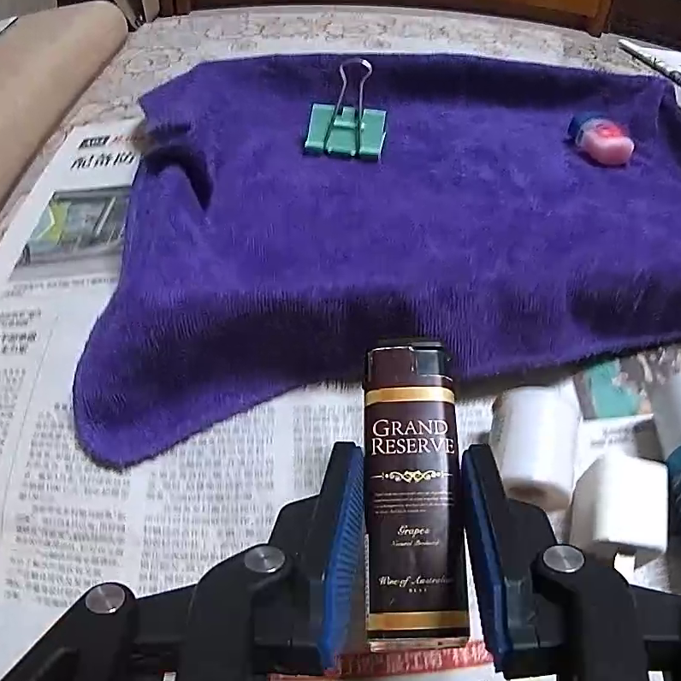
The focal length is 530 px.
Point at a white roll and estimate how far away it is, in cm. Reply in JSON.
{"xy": [536, 446], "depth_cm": 14.9}
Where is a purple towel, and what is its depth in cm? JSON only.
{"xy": [444, 245], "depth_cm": 23.6}
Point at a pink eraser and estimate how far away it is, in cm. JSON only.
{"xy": [606, 145], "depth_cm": 29.7}
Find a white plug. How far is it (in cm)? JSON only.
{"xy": [624, 500], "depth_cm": 14.0}
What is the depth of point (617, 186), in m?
0.29
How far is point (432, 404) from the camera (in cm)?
12.6
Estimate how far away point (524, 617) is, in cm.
6.7
